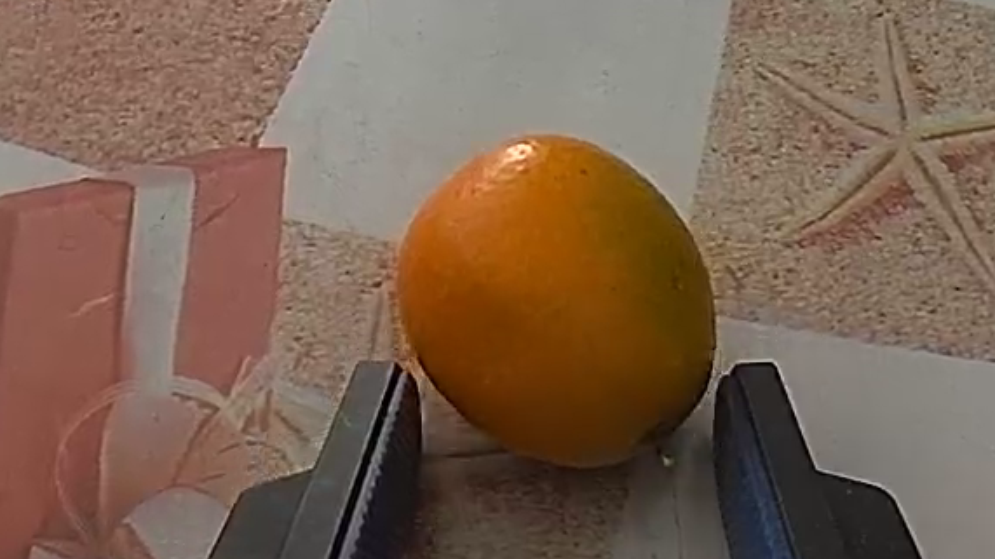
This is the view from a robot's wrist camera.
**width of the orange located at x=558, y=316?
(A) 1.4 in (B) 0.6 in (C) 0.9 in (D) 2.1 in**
A

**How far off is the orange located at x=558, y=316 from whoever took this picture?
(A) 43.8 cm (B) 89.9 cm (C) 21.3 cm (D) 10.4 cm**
D

